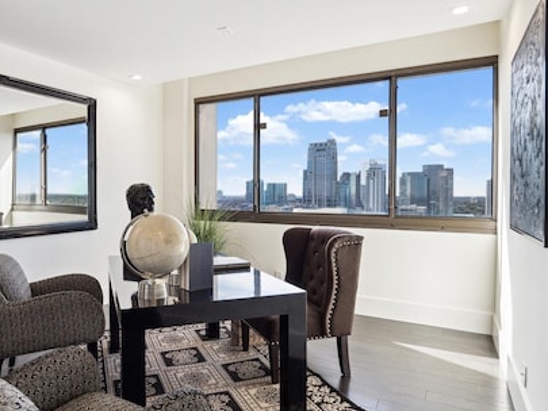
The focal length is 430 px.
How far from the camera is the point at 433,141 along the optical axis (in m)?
4.10

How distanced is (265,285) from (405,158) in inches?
97.3

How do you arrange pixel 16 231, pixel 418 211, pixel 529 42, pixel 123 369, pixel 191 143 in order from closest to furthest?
pixel 123 369 < pixel 529 42 < pixel 16 231 < pixel 418 211 < pixel 191 143

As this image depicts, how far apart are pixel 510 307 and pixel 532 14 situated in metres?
1.72

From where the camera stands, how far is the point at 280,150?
4845 millimetres

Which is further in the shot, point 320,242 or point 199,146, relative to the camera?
point 199,146

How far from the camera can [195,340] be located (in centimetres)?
338

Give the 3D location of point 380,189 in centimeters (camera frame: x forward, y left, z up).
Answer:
(432, -100, 15)

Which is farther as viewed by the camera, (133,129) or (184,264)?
(133,129)

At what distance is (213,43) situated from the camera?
3.56 metres

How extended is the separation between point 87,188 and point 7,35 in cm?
160

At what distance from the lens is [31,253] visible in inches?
142

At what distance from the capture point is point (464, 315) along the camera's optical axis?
3933mm

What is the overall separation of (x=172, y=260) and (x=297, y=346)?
0.73 meters

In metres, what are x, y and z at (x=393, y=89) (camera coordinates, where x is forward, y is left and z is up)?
(4.20, -1.09, 1.08)

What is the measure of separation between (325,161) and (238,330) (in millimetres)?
2081

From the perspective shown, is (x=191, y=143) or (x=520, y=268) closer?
(x=520, y=268)

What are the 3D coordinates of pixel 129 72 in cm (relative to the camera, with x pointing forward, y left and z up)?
(423, 148, 136)

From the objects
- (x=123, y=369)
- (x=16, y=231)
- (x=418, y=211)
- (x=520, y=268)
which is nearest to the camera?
(x=123, y=369)

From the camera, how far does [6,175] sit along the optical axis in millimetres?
3330

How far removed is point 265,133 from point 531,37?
3.06m

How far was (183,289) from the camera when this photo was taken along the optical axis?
2.05 meters

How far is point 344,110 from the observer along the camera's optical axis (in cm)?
447
